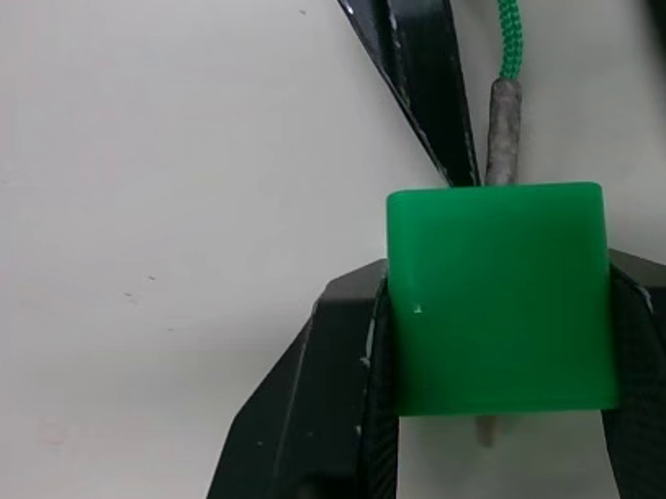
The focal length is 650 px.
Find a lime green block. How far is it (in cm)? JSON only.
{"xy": [498, 269], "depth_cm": 8.1}
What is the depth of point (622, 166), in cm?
11.2
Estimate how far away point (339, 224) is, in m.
0.113
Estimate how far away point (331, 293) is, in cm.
8.0
